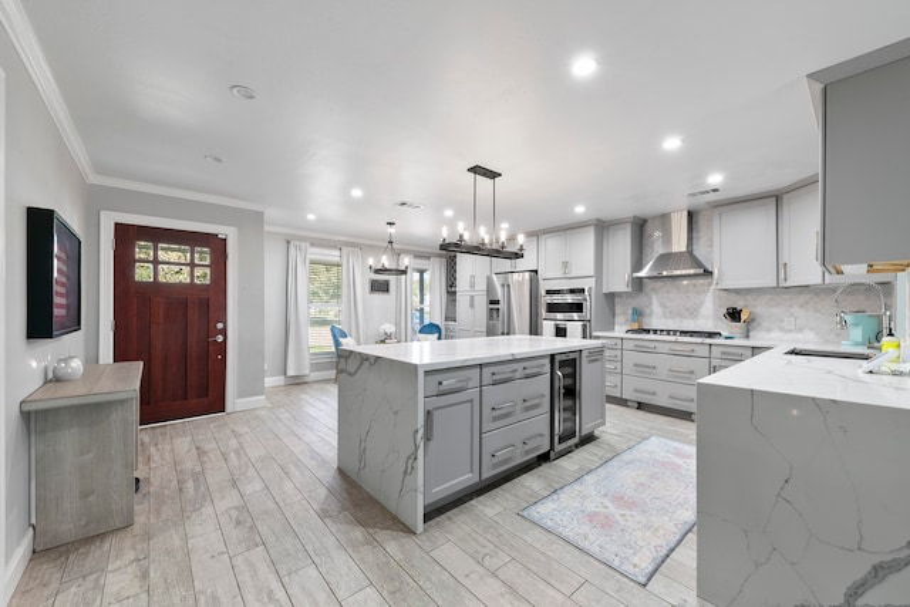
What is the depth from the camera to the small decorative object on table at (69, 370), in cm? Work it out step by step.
Opposite edges: (52, 368), (83, 368)
Real size across the line of sight ≈ 19.7 cm
Size in pixels = 83 - 52 = 31 px
Focal length ≈ 370 px
Distance from the camera = focal length * real size / size in pixels = 370 * 19.7 / 31 = 235.1 cm
